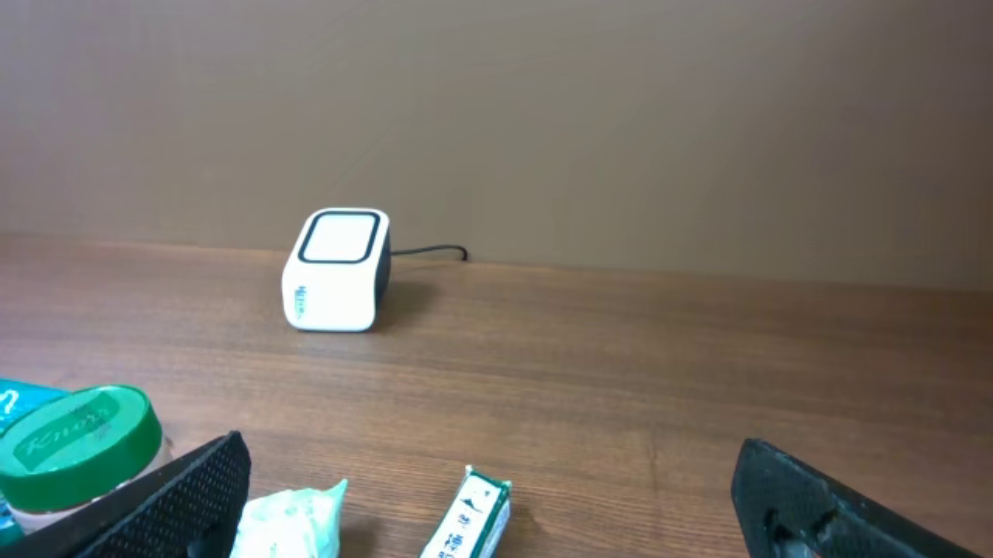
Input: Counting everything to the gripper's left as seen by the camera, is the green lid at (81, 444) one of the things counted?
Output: yes
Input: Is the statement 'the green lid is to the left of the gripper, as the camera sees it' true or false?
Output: true
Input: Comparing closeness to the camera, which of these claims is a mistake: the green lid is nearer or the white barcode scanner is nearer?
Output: the white barcode scanner is nearer
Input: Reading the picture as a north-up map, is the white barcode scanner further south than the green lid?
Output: no
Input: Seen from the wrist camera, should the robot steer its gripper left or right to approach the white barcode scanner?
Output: left
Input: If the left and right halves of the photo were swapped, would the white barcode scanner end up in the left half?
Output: no
